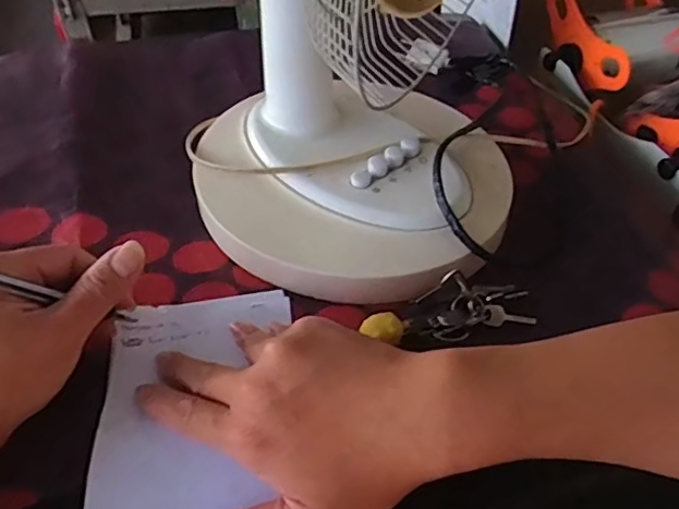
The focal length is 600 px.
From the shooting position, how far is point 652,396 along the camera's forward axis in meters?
0.280

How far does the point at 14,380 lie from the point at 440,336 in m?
0.235

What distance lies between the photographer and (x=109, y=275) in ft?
1.106

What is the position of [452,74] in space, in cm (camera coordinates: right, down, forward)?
(11.7, -18.5, 61.1)

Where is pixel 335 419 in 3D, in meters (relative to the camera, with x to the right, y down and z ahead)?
(-0.001, 0.076, 0.282)

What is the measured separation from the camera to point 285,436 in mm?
285

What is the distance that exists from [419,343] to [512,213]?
0.134m

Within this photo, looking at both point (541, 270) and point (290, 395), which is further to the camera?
point (541, 270)

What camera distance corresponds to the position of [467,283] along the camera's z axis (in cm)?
40.0

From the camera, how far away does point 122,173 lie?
1.642 ft

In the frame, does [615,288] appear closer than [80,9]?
Yes

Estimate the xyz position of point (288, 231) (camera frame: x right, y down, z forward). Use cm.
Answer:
(-3.4, -1.6, 41.7)

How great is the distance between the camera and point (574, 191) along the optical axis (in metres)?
0.481

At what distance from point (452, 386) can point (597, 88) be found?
0.530 m

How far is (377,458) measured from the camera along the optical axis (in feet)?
0.916

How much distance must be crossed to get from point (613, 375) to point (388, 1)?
0.667 ft

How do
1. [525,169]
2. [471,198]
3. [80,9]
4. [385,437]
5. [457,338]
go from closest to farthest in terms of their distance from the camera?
1. [385,437]
2. [457,338]
3. [471,198]
4. [525,169]
5. [80,9]

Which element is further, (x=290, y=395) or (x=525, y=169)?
(x=525, y=169)

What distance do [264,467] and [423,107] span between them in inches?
13.36

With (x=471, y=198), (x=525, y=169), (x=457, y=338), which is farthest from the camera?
(x=525, y=169)

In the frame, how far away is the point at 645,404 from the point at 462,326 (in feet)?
0.416

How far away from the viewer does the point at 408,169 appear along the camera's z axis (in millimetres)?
448

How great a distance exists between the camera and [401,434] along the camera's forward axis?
27.8 cm
